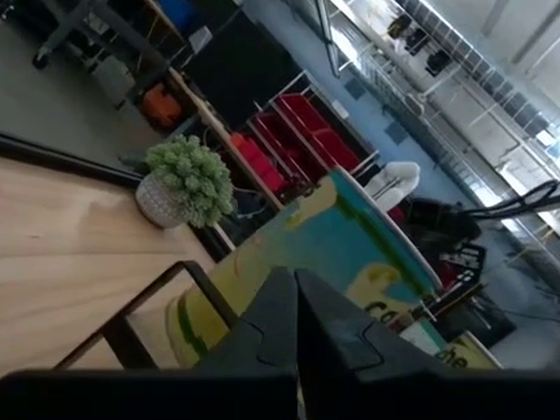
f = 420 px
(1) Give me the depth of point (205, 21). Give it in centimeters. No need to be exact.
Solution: Around 387 cm.
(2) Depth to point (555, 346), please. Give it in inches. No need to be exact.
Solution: The depth is 166 in.
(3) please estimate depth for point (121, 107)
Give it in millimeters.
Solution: Estimated at 4223 mm.
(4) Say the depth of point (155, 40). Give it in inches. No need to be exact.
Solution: Around 149 in.
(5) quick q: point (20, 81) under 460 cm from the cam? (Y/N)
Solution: Y.
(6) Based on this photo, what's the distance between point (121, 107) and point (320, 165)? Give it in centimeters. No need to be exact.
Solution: Straight line: 211 cm.
